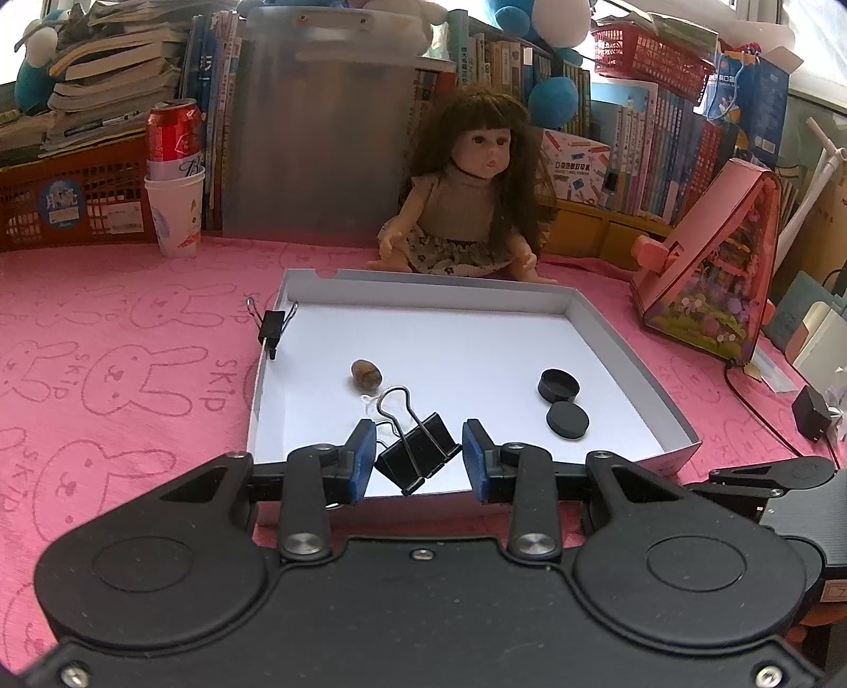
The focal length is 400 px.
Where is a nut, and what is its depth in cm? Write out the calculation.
Pixel: (366, 373)
Edge pixels: (358, 359), (374, 390)
Span in pixels = √((374 − 358)² + (390 − 359)²) = 35 px
Actual span ≈ 2.4 cm
Depth = focal length × actual span ÷ span in pixels = 400 × 2.4 ÷ 35 = 27.4 cm
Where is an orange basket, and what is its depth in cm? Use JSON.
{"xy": [628, 51], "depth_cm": 43.7}
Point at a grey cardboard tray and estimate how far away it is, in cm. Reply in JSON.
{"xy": [469, 347], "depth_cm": 33.8}
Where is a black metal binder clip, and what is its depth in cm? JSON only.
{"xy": [422, 450], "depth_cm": 14.9}
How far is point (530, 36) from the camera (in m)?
0.435
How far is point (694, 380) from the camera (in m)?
0.360
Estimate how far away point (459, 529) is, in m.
0.197
